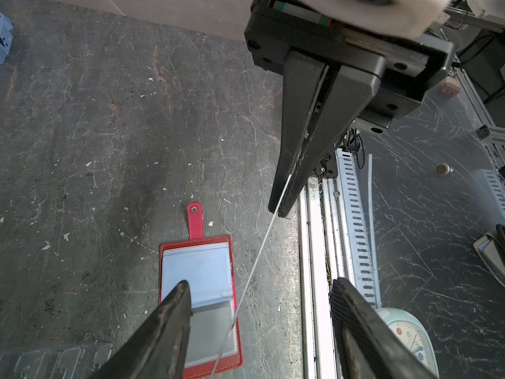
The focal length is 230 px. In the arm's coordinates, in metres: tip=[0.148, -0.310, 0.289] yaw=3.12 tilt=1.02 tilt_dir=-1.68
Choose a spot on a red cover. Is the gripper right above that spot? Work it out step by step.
Red cover: at (230, 362)
Where the gripper would land: (233, 309)
Offset right in the picture ~ -0.001 m
Offset up in the picture ~ -0.054 m
Picture right, in the arm's axes = (cos(yaw), sin(yaw)) = (cos(3.12), sin(3.12)) = (-1.000, 0.022)
Picture up, in the arm's axes = (-sin(yaw), cos(yaw)) = (-0.022, -1.000)
Move = offset right * picture right + offset up * picture up = -0.001 * (-1.000, 0.022) + (-0.054) * (-0.022, -1.000) = (0.002, 0.054) m
Target = tip + move = (0.148, -0.310) + (0.002, 0.054) = (0.150, -0.256) m
Distance to move = sqrt(0.002**2 + 0.054**2) = 0.054 m
Lined up (within 0.02 m)? 0.054 >= 0.02, so no
